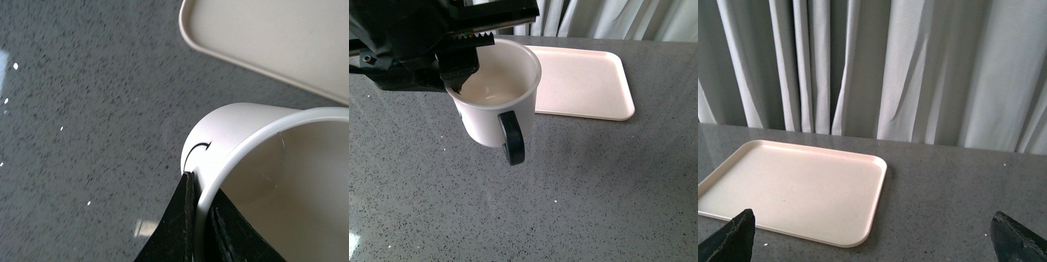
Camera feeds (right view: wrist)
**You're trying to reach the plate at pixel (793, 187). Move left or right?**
Left.

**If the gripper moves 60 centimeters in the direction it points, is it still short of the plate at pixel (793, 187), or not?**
no

